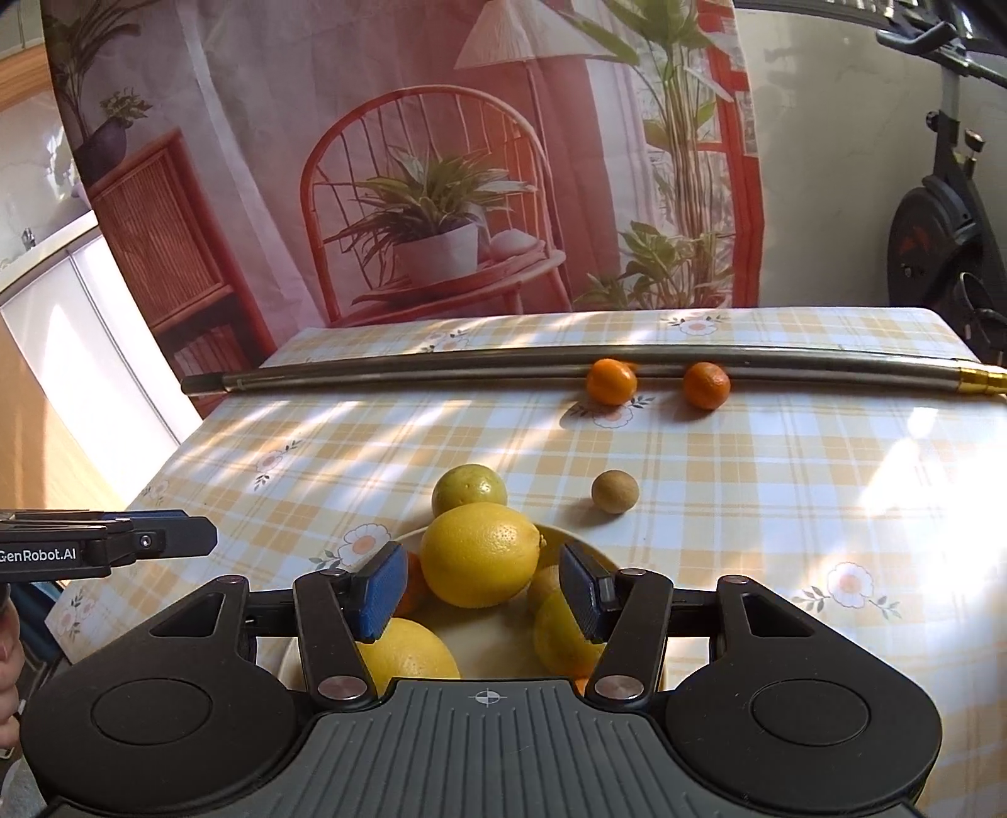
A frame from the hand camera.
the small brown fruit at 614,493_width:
3.0 centimetres
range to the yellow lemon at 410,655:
18.5 centimetres
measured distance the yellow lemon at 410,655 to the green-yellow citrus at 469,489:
11.6 centimetres
